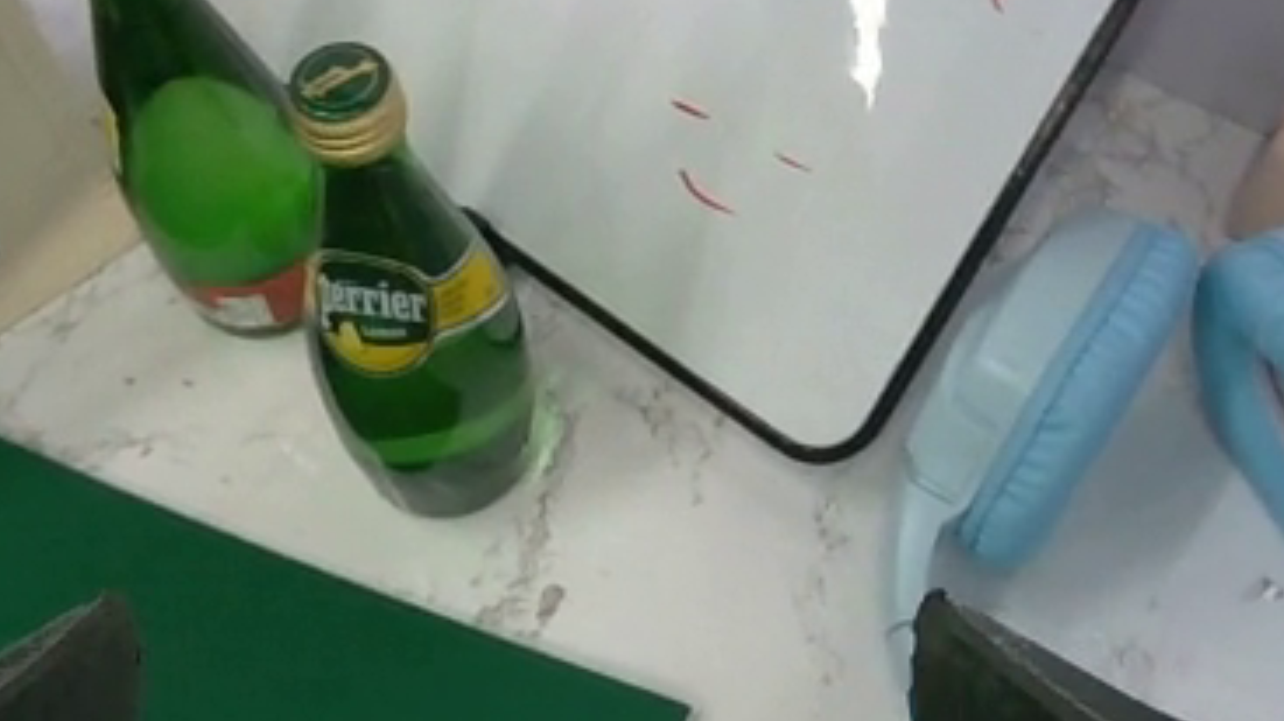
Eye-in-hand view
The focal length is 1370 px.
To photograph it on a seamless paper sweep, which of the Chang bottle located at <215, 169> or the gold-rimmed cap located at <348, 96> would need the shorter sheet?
the gold-rimmed cap
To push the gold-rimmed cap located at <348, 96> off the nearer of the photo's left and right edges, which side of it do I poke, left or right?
right
